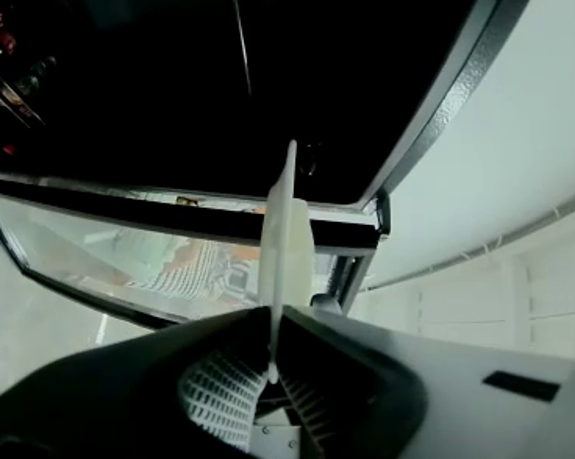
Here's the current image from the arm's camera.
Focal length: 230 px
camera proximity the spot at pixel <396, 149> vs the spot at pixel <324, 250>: The spot at pixel <396, 149>
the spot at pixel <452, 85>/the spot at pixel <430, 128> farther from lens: The spot at pixel <430, 128>
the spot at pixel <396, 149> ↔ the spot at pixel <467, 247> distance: 2321mm
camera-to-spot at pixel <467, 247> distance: 1900mm
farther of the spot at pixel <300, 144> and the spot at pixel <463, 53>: The spot at pixel <300, 144>
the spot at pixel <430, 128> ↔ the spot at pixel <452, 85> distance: 44mm
